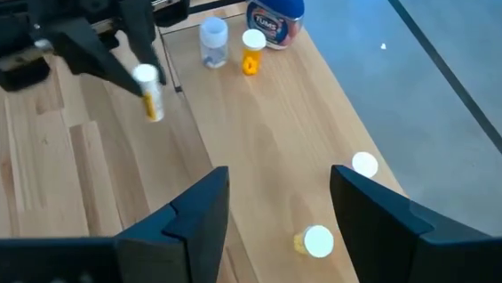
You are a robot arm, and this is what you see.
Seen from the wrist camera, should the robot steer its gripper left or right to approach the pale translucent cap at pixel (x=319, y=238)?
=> Right
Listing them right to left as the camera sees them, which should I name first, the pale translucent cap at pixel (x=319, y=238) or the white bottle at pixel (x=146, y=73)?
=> The pale translucent cap
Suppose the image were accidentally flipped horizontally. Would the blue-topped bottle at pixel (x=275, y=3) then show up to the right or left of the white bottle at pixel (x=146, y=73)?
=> Left
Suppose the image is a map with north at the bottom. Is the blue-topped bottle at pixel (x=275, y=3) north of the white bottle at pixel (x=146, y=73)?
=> No
